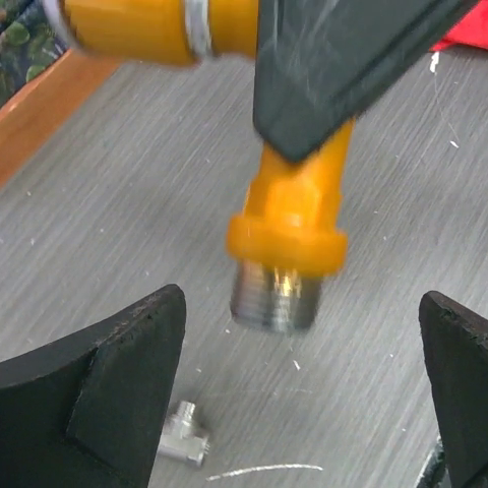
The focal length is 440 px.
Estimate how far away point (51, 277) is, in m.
0.337
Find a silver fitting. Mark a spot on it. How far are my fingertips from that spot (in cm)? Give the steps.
Where the fingertips would meet: pixel (299, 299), depth: about 14.9 cm
Silver fitting: pixel (182, 446), depth: about 28.5 cm
Forward = object depth - fingertip depth = 28.5 - 14.9 = 13.6 cm
Right of the fingertips: about -7.9 cm
Down from the fingertips: about 11.3 cm
Distance = sqrt(forward^2 + right^2 + down^2) = sqrt(13.6^2 + (-7.9)^2 + 11.3^2) = 19.4 cm
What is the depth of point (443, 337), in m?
0.123
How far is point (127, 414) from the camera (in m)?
0.103
